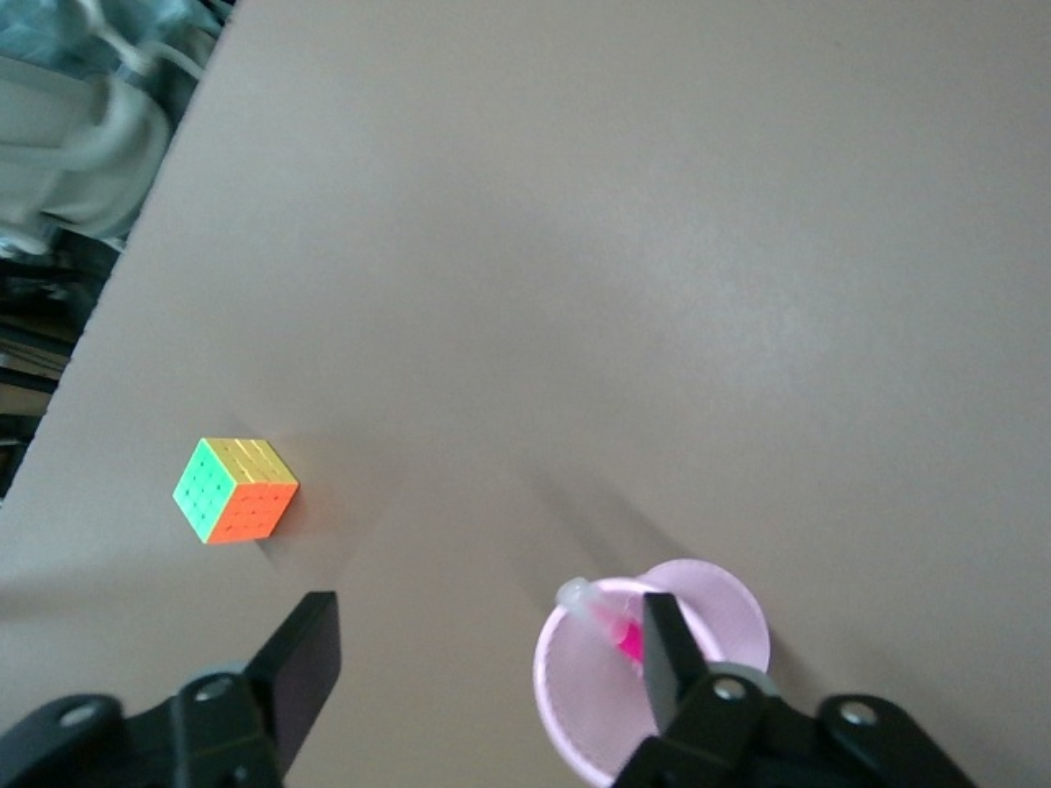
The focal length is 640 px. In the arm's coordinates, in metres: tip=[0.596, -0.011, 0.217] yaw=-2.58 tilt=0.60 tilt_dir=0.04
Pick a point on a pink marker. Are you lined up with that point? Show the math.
Pink marker: at (582, 598)
Going straight down, the gripper lands at: (712, 577)
Gap right in the image ≈ -0.031 m
Gap up in the image ≈ -0.003 m
Image right, in the arm's axes = (cos(yaw), sin(yaw)) = (cos(-2.58), sin(-2.58)) = (-0.846, -0.533)
Image up, in the arm's axes = (-sin(yaw), cos(yaw)) = (0.533, -0.846)
Move = gap right · image right + gap up · image up = -0.031 · (-0.846, -0.533) + (-0.003) · (0.533, -0.846) = (0.025, 0.019) m
Target = tip + move = (0.596, -0.011) + (0.025, 0.019) = (0.621, 0.008) m
Distance to move = √(0.025² + 0.019²) = 0.031 m
Lined up (within 0.02 m)? 0.031 ≥ 0.02, so no
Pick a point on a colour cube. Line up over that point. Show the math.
Colour cube: at (235, 491)
Going straight down, the gripper lands at: (712, 577)
Gap right in the image ≈ -0.334 m
Gap up in the image ≈ 0.058 m
Image right, in the arm's axes = (cos(yaw), sin(yaw)) = (cos(-2.58), sin(-2.58)) = (-0.846, -0.533)
Image up, in the arm's axes = (-sin(yaw), cos(yaw)) = (0.533, -0.846)
Move = gap right · image right + gap up · image up = -0.334 · (-0.846, -0.533) + 0.058 · (0.533, -0.846) = (0.313, 0.129) m
Target = tip + move = (0.596, -0.011) + (0.313, 0.129) = (0.909, 0.118) m
Distance to move = √(0.313² + 0.129²) = 0.339 m
Lined up before the move (within 0.02 m)? 0.339 ≥ 0.02, so no
